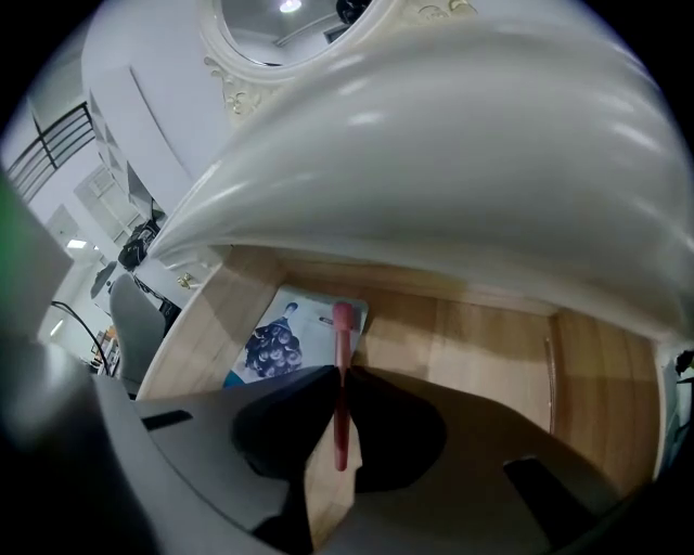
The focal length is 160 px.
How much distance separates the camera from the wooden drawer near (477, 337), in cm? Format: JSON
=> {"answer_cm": 10.1}
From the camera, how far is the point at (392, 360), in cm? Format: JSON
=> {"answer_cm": 11.3}
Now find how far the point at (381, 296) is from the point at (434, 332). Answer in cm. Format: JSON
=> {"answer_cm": 5.4}
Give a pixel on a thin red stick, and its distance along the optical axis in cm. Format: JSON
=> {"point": [344, 320], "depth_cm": 12.3}
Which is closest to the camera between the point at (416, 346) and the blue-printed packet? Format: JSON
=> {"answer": "point at (416, 346)"}
